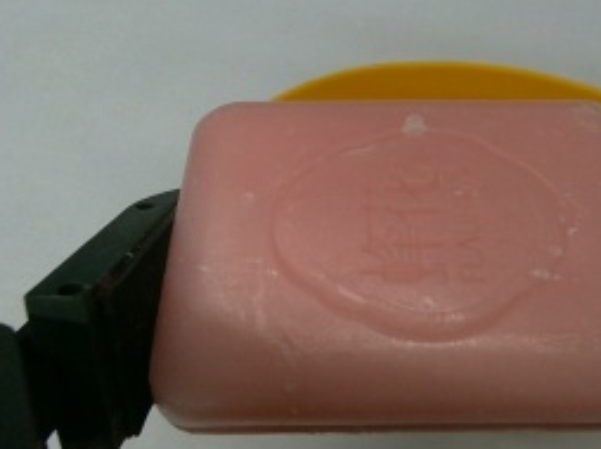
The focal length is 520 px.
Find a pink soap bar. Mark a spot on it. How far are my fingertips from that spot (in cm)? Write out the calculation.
Where the fingertips would meet: pixel (406, 228), depth ≈ 11.2 cm
Pink soap bar: pixel (419, 280), depth ≈ 6.9 cm
Ahead = object depth - fingertip depth = 6.9 - 11.2 = -4.3 cm
Right of the fingertips ≈ -0.2 cm
Down from the fingertips ≈ 0.4 cm
Total distance = √(ahead² + right² + down²) = √((-4.3)² + (-0.2)² + 0.4²) = 4.3 cm
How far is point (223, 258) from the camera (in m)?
0.07
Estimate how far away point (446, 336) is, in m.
0.07
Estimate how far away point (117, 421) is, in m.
0.07
